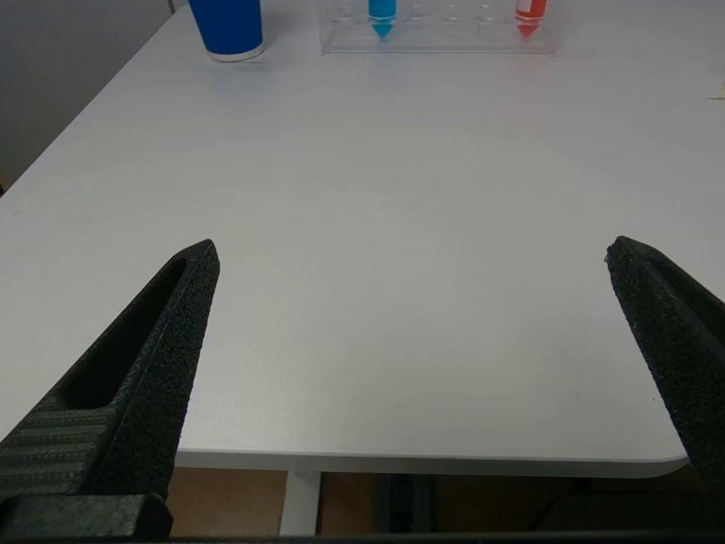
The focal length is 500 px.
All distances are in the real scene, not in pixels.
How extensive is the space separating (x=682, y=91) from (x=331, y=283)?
0.386 metres

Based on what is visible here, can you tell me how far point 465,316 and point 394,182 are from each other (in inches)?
5.32

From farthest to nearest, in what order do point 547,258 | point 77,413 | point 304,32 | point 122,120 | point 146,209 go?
point 304,32 > point 122,120 > point 146,209 > point 547,258 > point 77,413

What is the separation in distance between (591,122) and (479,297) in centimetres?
22.7

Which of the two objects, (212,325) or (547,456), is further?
(212,325)

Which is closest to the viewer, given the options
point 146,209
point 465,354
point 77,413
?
point 77,413

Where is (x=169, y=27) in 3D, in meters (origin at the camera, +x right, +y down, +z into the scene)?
(-0.222, -0.282, 0.571)

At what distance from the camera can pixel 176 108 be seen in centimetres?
46.7

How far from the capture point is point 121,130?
449mm

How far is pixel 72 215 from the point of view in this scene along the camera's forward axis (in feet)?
1.240

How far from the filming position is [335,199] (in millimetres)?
375

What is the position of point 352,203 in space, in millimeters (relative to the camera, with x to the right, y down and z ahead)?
(-7, -51, 370)

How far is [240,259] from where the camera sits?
33.8 cm

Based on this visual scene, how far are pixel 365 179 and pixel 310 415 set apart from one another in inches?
7.79

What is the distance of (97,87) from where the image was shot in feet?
2.679

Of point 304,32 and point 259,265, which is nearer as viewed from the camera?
point 259,265

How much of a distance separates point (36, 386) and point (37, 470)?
25.7 centimetres

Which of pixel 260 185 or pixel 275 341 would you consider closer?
pixel 275 341

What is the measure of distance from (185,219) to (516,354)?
0.825 feet

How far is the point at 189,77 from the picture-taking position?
50.2 cm

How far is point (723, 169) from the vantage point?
1.238 feet

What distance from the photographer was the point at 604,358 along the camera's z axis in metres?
0.272

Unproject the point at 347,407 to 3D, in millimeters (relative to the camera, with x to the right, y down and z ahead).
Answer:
(-7, 71, 261)
